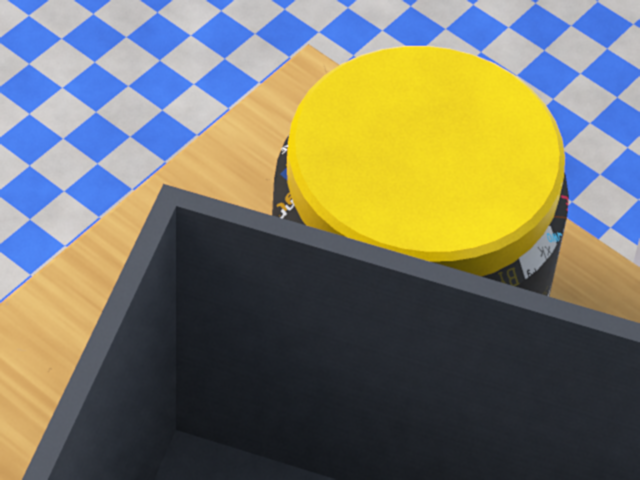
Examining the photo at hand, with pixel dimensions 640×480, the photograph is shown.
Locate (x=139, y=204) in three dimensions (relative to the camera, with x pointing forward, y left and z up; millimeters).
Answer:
(789, 62, 12)

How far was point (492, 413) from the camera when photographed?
2.189 feet

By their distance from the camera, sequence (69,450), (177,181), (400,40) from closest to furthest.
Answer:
1. (69,450)
2. (177,181)
3. (400,40)

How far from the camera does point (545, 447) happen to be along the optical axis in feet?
2.21

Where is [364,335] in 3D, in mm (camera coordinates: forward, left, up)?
(658, -13, -27)

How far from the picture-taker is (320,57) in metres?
0.83

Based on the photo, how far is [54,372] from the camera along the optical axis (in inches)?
29.37

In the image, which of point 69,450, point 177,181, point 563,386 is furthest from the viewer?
point 177,181

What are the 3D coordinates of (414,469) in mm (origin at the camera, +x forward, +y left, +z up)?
(704, -29, -71)

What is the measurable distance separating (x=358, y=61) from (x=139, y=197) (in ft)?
0.42

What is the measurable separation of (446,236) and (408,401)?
0.05 m

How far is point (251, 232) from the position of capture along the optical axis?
2.089 feet

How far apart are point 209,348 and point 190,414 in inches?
1.59

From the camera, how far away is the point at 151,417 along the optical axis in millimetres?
688

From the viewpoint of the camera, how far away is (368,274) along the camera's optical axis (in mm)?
634

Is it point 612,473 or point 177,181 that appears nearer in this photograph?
point 612,473

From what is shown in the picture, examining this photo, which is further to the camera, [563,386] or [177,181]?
[177,181]

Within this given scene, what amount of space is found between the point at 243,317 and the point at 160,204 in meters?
0.05

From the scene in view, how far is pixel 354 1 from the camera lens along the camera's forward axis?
2.07 meters

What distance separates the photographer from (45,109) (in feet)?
6.49

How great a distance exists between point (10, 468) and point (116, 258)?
8.8 cm

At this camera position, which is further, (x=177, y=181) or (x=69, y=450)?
(x=177, y=181)
